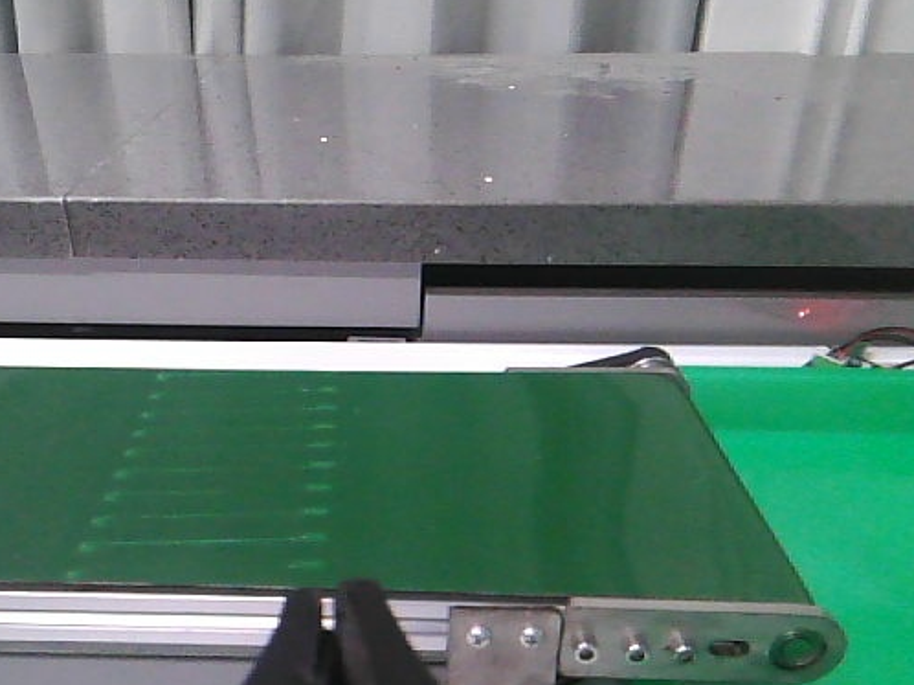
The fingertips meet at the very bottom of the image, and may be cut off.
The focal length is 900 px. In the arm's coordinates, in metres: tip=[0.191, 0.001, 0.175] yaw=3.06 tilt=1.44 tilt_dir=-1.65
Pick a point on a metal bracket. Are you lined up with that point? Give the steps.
Metal bracket: pixel (501, 649)
Going straight down, the gripper lands: below the image
Gap right in the image ≈ 0.044 m
Gap up in the image ≈ 0.124 m
Image right, in the arm's axes = (cos(yaw), sin(yaw)) = (cos(3.06), sin(3.06)) = (-0.997, 0.082)
Image up, in the arm's axes = (-sin(yaw), cos(yaw)) = (-0.082, -0.997)
Move = gap right * image right + gap up * image up = 0.044 * (-0.997, 0.082) + 0.124 * (-0.082, -0.997) = (-0.054, -0.120) m
Target = tip + move = (0.191, 0.001) + (-0.054, -0.120) = (0.137, -0.119) m
Distance to move = sqrt((-0.054)^2 + (-0.120)^2) = 0.132 m
Lined up (within 0.02 m)? 0.132 >= 0.02, so no
